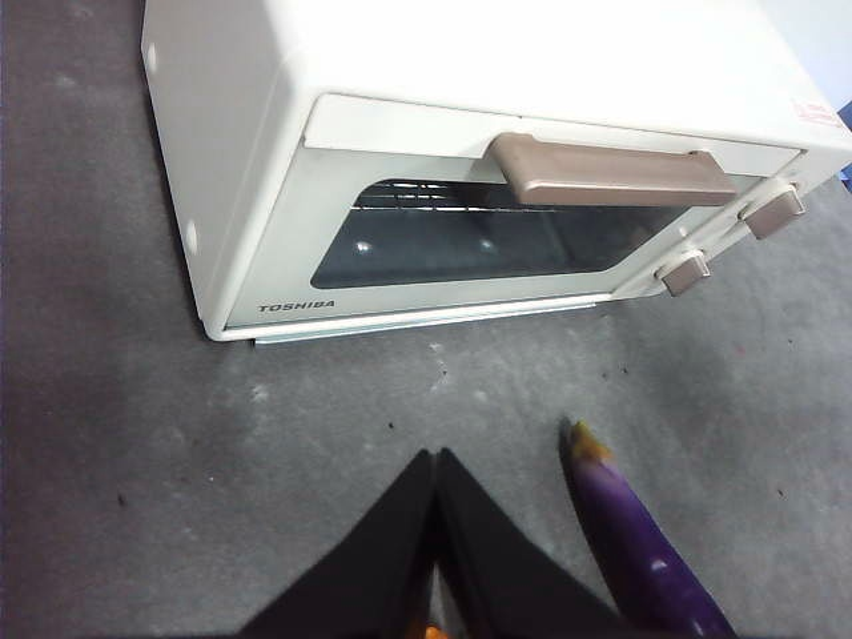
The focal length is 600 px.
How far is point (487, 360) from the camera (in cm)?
42.6
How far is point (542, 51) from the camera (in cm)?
23.8
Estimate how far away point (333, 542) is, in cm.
31.7
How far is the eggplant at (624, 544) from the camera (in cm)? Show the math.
Actual span ≈ 4.5 cm
Edges: (597, 564), (655, 523)
Span in the image = sqrt((655 - 597)^2 + (564 - 523)^2) = 71 px
Distance = focal length * actual span / span in the image = 600 * 4.5 / 71 = 38.0 cm
